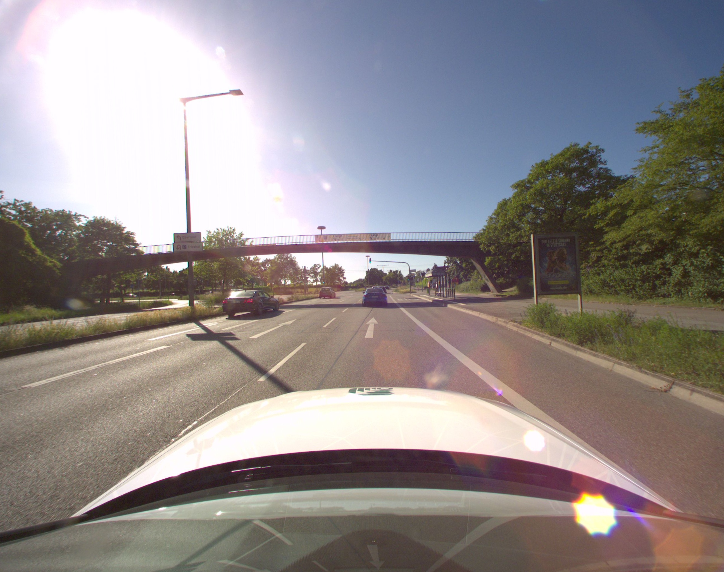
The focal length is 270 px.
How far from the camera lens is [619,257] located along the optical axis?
609 inches

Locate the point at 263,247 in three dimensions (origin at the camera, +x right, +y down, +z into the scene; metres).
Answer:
(-10.96, -3.89, 28.65)

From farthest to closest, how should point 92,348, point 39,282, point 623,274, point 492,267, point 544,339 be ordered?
1. point 492,267
2. point 39,282
3. point 623,274
4. point 92,348
5. point 544,339

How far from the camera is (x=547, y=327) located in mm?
6997

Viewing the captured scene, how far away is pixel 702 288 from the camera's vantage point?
33.9ft

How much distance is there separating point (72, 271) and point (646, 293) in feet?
165

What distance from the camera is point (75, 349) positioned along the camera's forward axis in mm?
8083

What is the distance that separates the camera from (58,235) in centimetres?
4049

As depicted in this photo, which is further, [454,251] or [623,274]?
[454,251]

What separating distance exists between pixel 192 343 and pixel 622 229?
18109mm

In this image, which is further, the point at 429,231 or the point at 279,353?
the point at 429,231

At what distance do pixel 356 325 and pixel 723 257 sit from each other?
13766 mm

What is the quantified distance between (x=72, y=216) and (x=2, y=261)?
24639 mm

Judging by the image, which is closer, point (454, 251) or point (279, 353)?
point (279, 353)

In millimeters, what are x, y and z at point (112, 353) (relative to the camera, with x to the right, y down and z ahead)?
(-6837, 1828, 7281)

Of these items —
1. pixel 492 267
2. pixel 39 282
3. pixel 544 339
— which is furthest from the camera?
pixel 492 267

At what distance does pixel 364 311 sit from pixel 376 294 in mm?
3177

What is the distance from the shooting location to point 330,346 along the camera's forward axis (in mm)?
7125

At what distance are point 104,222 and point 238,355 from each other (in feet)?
138

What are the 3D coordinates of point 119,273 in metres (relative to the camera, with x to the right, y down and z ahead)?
(-29.17, -1.27, 31.89)

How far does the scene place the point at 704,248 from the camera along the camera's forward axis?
1031cm

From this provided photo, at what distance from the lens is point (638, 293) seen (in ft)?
42.8

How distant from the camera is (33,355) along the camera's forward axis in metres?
7.22
